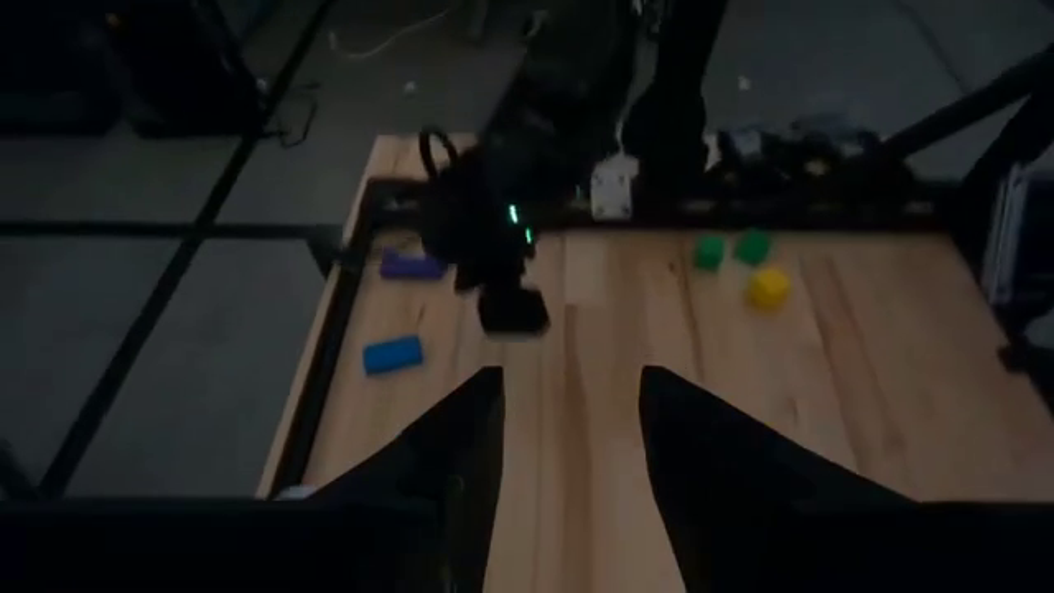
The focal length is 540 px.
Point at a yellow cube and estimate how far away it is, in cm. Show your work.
Position in the image: (769, 282)
Edges: (761, 308), (774, 269)
Apparent span = sqrt((774 - 761)**2 + (308 - 269)**2) = 41 px
Real span ~ 4.6 cm
Distance from the camera = focal length * real span / apparent span = 540 * 4.6 / 41 = 60.6 cm
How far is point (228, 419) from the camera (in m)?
1.45
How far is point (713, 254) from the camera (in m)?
0.62
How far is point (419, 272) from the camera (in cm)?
63.9
